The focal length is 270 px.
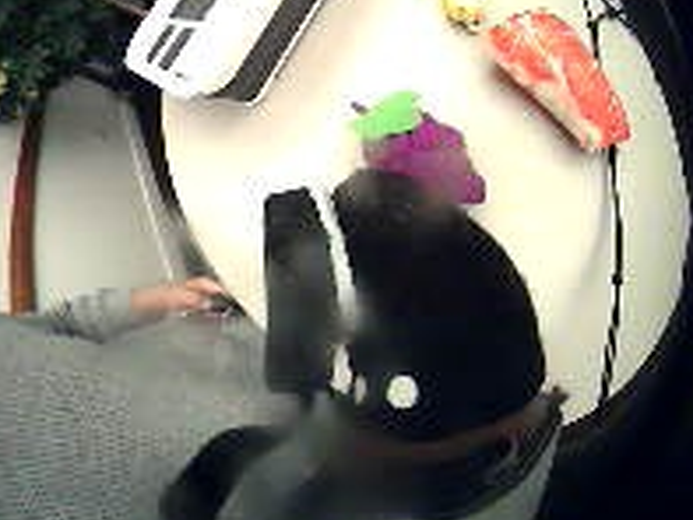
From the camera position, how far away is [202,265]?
1.359 m

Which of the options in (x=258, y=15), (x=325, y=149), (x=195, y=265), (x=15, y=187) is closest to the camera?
(x=258, y=15)

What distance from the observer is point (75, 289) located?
75.1 centimetres

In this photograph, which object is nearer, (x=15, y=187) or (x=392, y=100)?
(x=392, y=100)

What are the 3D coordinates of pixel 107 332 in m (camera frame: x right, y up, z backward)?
(-0.366, -0.149, -0.336)

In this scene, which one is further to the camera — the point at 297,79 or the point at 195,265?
the point at 195,265

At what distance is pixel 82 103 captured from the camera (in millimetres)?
1109

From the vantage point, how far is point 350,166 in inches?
11.46

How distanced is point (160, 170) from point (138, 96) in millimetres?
994

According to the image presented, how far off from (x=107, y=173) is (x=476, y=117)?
1795mm

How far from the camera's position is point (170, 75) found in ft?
0.742

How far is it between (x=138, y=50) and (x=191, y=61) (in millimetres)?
113

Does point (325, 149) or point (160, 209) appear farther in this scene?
point (160, 209)

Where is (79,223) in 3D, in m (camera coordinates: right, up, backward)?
(-1.228, 0.100, -0.866)

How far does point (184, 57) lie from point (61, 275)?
107.2 centimetres

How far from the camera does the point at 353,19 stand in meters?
0.269

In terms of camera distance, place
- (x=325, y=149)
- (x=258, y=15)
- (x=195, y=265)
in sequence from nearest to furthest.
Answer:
(x=258, y=15) < (x=325, y=149) < (x=195, y=265)

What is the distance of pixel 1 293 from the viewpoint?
17.93 inches

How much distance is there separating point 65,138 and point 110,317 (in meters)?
1.589

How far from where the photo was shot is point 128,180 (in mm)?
1268

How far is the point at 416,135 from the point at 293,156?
0.157 m

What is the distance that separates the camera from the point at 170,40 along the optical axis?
0.229 metres

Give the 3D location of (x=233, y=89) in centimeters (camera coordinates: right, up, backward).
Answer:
(-11.9, 19.6, -25.4)
